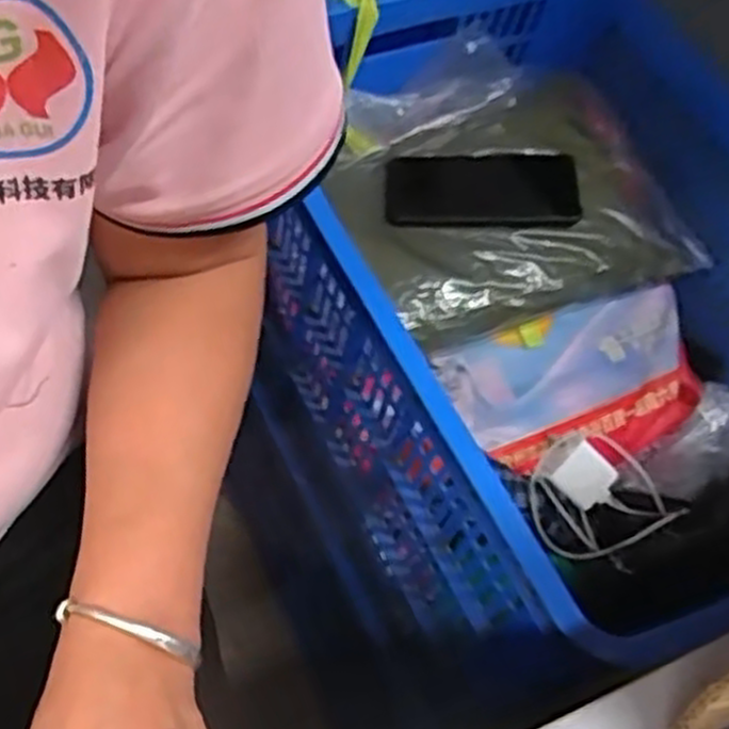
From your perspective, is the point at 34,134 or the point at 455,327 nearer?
the point at 34,134

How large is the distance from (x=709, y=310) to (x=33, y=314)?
72.6cm

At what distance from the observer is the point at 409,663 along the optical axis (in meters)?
0.761

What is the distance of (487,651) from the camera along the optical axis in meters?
0.636

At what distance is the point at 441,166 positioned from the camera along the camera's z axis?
83.8 centimetres

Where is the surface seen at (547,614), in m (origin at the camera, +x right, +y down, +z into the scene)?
(0.110, 0.154, 0.522)

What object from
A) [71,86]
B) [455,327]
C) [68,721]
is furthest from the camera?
[455,327]

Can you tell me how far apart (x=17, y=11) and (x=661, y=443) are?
30.39 inches

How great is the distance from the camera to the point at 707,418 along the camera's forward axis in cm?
85.1

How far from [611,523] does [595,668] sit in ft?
1.023

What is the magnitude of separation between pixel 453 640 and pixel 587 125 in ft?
1.720

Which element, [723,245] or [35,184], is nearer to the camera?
[35,184]

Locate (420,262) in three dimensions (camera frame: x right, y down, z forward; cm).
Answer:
(4.5, -8.7, 78.6)

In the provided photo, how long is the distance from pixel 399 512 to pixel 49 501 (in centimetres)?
39.0

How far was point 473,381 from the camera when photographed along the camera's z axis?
81.4 cm

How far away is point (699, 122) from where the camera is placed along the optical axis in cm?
86.3

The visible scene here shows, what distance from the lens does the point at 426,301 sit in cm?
78.4

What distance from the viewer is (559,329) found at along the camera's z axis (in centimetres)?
83.3

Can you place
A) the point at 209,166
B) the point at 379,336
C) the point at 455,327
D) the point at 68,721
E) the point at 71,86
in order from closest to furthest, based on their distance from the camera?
the point at 71,86 < the point at 68,721 < the point at 209,166 < the point at 379,336 < the point at 455,327

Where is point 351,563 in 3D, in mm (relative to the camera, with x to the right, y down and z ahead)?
(-13, 195, 811)

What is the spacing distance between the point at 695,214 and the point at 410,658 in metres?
0.481

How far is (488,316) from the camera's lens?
31.30 inches
